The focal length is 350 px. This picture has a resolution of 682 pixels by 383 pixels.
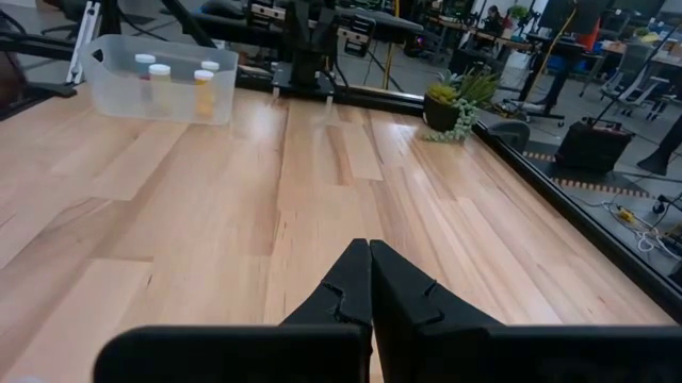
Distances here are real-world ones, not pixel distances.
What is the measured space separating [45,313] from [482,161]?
611mm

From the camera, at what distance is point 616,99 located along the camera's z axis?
4.173 metres

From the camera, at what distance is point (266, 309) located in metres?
0.249

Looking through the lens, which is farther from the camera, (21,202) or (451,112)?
(451,112)

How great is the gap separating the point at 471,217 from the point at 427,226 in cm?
7.7

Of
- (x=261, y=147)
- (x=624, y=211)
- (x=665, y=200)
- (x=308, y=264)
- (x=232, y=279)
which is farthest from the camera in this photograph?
(x=665, y=200)

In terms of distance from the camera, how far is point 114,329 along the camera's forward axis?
0.693ft

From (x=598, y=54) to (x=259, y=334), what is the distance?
212.56 inches

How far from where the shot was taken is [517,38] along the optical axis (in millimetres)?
3943

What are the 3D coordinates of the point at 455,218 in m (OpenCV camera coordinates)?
(0.145, 0.031, 0.423)

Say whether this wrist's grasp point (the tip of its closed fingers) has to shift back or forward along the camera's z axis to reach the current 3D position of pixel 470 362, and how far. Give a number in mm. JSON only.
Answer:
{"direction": "back", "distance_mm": 66}

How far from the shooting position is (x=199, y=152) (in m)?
0.430

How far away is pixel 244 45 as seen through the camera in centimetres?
109.2

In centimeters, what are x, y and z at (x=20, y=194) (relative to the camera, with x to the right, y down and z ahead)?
(-27.0, 0.0, 29.3)

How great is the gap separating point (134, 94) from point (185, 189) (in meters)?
0.202

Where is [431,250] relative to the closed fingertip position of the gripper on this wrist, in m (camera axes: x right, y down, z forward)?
(0.086, 0.040, 0.246)

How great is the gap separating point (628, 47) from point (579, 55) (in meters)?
0.583

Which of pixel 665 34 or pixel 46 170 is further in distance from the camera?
pixel 665 34

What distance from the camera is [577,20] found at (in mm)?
3650

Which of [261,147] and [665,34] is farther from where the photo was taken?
[665,34]

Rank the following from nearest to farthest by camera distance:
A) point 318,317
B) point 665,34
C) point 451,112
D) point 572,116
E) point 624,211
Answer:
point 318,317
point 451,112
point 624,211
point 665,34
point 572,116

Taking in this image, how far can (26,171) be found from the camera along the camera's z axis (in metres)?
0.322

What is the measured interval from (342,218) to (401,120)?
41.3 centimetres

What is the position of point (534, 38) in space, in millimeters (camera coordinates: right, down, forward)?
(2235, -1753, 3870)

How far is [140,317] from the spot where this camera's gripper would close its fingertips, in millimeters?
188

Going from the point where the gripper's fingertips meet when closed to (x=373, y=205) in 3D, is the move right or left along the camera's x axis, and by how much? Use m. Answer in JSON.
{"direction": "right", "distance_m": 0.033}

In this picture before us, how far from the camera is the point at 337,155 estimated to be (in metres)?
0.505
